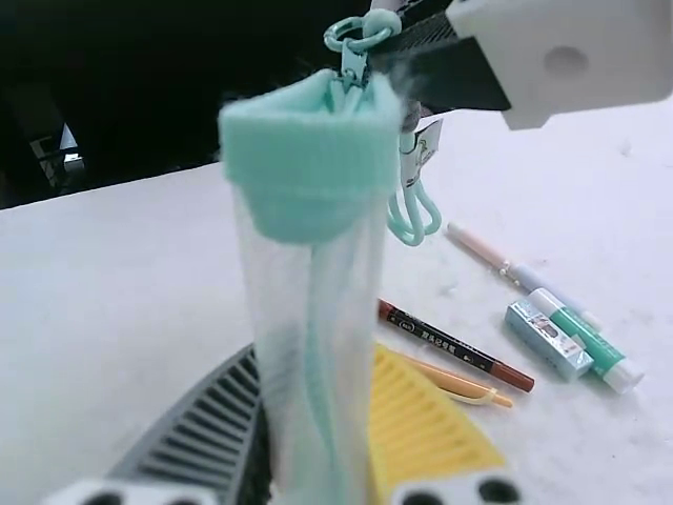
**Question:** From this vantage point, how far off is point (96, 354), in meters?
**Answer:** About 0.309 m

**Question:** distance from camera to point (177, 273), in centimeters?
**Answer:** About 36.1 cm

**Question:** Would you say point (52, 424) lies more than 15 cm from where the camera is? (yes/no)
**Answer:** Yes

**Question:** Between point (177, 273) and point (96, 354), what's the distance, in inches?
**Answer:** About 3.1 in

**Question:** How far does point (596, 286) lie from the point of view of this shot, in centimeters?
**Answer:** About 33.9 cm

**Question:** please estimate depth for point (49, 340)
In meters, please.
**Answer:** About 0.322 m

